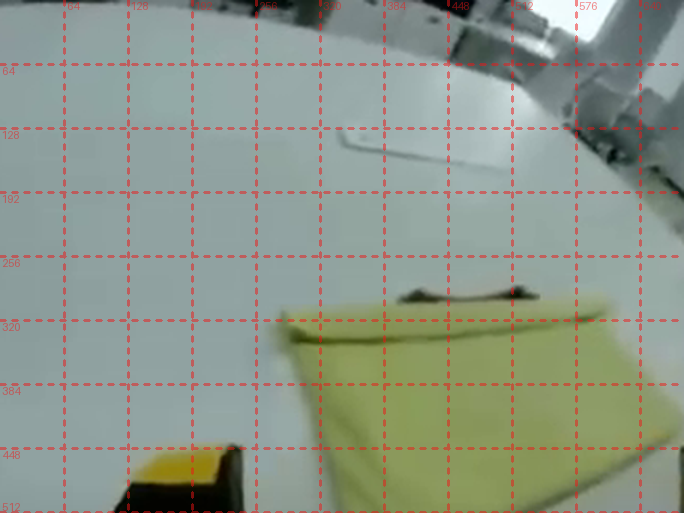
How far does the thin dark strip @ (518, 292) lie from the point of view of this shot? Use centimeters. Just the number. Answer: 43.5
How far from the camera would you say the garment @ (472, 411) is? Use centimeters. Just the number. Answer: 31.5
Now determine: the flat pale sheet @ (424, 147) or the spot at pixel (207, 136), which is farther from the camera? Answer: flat pale sheet @ (424, 147)
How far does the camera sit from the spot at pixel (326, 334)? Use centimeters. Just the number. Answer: 33.2
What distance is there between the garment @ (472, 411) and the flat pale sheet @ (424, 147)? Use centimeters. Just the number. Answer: 45.3
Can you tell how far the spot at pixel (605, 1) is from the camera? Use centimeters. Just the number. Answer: 485.0
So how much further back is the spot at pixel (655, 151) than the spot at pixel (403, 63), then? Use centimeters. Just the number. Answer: 192.5
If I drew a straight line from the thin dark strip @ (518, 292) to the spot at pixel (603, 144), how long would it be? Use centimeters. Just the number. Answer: 379.7
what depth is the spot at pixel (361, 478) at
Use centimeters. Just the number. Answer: 25.5
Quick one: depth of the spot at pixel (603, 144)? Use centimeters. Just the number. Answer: 339.2
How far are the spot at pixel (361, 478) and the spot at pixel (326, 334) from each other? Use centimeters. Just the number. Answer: 11.3
